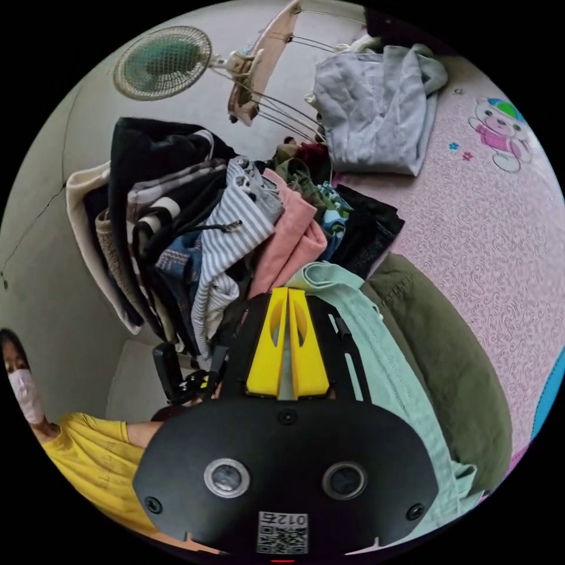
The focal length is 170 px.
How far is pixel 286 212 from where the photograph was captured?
188 millimetres

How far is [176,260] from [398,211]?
0.35 meters

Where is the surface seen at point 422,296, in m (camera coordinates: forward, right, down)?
(0.145, 0.157, 0.009)

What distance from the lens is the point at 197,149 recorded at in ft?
0.73

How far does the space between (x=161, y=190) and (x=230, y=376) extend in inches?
10.23

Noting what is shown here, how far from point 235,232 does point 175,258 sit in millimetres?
82

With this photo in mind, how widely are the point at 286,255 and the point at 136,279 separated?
10.79 inches

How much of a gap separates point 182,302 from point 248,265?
0.416ft

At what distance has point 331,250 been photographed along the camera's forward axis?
23.7 cm

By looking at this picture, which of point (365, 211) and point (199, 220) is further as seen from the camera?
point (365, 211)

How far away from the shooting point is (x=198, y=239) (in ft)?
0.69

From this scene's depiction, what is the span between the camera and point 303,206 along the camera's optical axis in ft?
0.57

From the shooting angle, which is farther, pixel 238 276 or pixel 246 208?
pixel 238 276

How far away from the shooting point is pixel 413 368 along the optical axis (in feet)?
0.41

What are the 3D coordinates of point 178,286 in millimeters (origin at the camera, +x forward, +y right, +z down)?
(212, -147, -2)

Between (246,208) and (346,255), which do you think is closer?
(246,208)

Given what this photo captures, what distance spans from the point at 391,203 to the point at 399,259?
0.13m

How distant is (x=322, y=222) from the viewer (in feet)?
0.76

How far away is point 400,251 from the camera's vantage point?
21.9 cm

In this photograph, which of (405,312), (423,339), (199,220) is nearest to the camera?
(423,339)

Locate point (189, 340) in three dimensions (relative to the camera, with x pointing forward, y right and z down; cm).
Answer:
(36.0, -22.4, 12.8)

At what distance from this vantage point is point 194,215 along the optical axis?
0.21 meters

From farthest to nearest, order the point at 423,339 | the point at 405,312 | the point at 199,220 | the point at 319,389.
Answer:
the point at 199,220 → the point at 405,312 → the point at 423,339 → the point at 319,389
